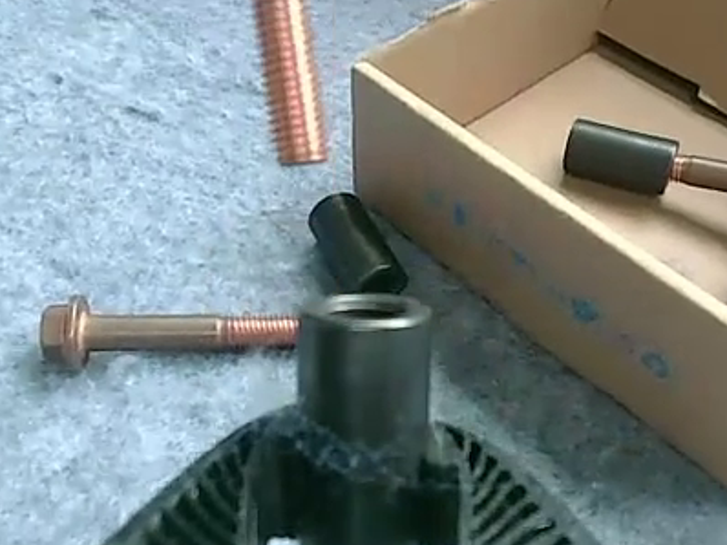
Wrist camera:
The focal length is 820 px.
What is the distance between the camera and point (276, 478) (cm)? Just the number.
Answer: 10.5
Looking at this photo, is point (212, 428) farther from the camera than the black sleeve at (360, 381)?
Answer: Yes
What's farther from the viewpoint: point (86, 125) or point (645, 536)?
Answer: point (86, 125)
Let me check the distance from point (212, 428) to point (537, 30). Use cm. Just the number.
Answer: 17.8
